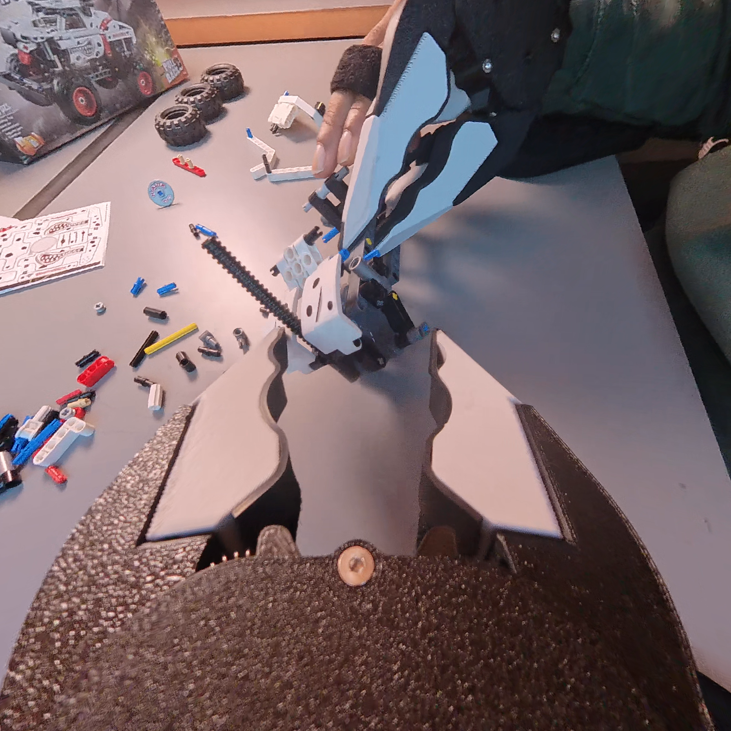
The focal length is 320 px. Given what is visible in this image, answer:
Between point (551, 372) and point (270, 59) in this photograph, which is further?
point (270, 59)

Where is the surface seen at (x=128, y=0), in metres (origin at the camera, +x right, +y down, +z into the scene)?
(-0.297, -0.458, 0.399)

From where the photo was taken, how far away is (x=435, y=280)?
0.246m

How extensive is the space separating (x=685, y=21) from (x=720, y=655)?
1.284 ft

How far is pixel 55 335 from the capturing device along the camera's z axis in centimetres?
25.3

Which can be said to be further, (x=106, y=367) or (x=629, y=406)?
(x=106, y=367)

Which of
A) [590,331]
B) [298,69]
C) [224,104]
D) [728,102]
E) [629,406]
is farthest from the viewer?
[298,69]

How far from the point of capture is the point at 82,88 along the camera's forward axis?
40.2cm

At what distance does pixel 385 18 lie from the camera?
0.579ft

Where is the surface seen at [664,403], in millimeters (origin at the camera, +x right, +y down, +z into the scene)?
(174, 22, 183)

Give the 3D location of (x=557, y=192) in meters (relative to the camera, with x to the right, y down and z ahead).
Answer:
(0.173, -0.155, 0.284)

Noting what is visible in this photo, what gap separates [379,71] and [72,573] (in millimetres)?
224

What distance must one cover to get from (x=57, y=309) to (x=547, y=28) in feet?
1.277

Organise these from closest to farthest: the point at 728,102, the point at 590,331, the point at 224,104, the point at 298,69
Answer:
the point at 590,331, the point at 728,102, the point at 224,104, the point at 298,69

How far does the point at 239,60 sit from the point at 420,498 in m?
0.698

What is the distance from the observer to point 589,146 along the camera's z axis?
0.951 ft

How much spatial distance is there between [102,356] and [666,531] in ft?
1.168

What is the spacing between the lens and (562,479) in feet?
0.232

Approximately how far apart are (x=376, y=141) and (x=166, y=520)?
0.583 ft

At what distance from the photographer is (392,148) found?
0.530 feet

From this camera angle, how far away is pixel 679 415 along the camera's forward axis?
179 millimetres

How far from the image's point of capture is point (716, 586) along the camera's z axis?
5.53 inches

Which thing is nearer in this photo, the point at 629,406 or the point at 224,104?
the point at 629,406
